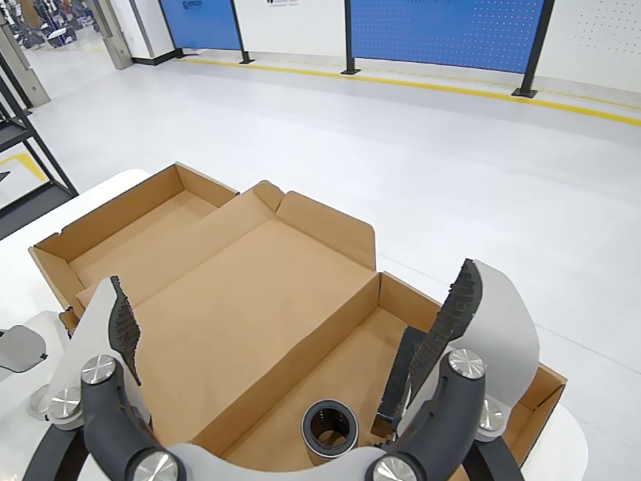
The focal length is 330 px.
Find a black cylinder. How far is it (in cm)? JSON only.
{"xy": [328, 430], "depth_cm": 32.7}
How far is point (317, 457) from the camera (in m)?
0.285
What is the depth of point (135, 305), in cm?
44.2
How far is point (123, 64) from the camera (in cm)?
418.8
